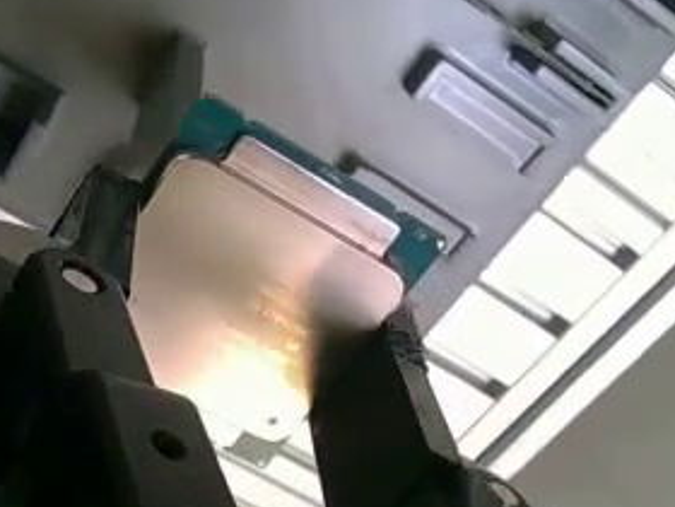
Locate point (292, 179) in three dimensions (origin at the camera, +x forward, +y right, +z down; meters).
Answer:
(0.139, -0.007, -0.010)

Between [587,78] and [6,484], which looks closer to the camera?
[6,484]

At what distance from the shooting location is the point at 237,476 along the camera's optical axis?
0.440 meters

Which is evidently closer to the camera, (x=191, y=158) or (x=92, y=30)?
(x=191, y=158)

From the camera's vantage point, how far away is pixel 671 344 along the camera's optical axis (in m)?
1.477

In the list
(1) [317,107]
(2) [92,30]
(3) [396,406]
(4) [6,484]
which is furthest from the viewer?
(1) [317,107]

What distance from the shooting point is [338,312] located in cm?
14.5

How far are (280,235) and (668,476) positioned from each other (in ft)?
5.263

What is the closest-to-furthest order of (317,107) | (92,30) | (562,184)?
(92,30) < (317,107) < (562,184)

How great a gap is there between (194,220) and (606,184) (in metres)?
0.291

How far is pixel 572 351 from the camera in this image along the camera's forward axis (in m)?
0.432

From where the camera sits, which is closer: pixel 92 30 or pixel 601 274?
pixel 92 30

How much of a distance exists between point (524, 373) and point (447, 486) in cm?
32.3

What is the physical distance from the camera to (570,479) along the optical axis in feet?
5.193

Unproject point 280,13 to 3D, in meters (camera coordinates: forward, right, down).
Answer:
(0.342, -0.021, -0.084)

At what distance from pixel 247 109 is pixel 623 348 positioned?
7.86 inches

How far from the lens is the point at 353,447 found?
5.49 inches

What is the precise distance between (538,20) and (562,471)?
1329 millimetres

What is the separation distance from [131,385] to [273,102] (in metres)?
0.276

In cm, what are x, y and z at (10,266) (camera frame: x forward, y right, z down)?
(11.1, -3.9, 0.1)

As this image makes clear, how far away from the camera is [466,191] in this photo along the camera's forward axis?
1.252 ft

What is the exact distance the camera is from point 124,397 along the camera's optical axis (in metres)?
0.086

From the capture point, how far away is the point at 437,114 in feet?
1.199
